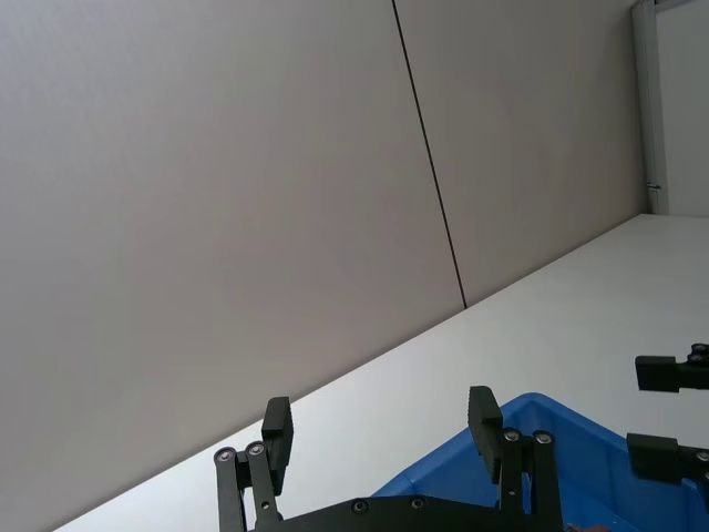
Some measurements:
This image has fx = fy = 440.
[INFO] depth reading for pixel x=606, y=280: 61.6 cm
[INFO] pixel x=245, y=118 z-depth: 47.3 cm
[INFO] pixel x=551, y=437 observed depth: 15.4 cm
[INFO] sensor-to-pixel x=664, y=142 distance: 71.0 cm
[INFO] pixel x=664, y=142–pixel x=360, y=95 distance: 53.3 cm
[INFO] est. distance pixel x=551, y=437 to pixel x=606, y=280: 54.4 cm
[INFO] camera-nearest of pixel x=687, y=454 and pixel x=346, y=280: pixel x=687, y=454
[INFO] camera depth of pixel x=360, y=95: 52.7 cm
